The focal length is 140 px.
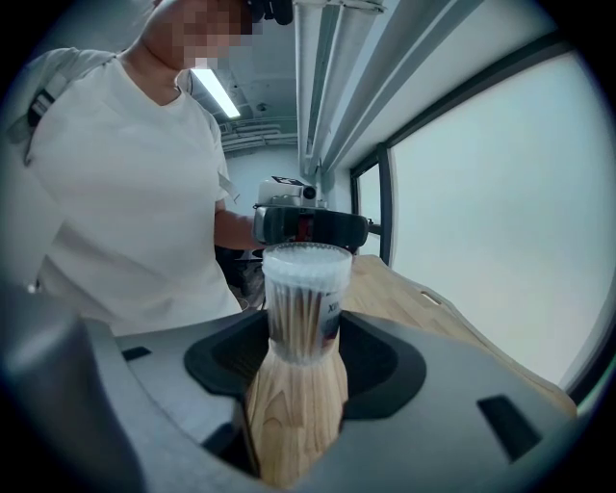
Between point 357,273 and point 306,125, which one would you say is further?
point 306,125

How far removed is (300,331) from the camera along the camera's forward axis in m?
0.075

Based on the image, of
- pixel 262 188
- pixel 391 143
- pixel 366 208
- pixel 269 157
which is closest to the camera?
pixel 262 188

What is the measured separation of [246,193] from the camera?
2.791m

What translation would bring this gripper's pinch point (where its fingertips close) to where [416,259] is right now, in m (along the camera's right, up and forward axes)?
(0.912, -0.098, 0.905)

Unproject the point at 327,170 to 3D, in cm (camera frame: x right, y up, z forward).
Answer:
(39.6, 129.0, 247.6)

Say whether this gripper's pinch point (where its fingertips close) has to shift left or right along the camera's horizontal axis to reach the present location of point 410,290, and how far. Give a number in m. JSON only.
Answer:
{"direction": "right", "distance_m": 0.499}

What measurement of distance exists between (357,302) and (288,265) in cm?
57.2

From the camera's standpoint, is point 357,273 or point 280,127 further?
point 280,127

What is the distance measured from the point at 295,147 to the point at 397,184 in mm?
2423

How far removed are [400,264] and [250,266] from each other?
2.765 meters

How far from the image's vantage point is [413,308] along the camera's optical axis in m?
0.452

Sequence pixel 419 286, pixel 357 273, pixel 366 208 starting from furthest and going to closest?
pixel 366 208
pixel 357 273
pixel 419 286

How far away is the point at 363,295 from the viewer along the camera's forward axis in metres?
0.591

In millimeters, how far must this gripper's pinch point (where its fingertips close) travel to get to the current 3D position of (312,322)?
35

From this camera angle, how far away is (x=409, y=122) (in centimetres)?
76.1

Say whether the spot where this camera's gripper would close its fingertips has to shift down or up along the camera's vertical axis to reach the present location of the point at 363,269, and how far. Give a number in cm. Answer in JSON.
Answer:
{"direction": "down", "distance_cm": 12.6}

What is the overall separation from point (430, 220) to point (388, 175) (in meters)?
0.637

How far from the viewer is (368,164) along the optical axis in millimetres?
1541

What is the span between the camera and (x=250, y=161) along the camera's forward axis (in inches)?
105.95

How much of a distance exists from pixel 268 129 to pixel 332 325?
3.217 metres

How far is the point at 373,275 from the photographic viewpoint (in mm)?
772

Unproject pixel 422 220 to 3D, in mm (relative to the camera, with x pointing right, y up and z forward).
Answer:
(888, 162, 925)

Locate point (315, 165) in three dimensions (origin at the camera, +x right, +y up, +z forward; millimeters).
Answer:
(158, 1327, 2342)

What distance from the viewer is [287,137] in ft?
7.866

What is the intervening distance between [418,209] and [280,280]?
128.5 centimetres

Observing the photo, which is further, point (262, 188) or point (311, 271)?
point (262, 188)
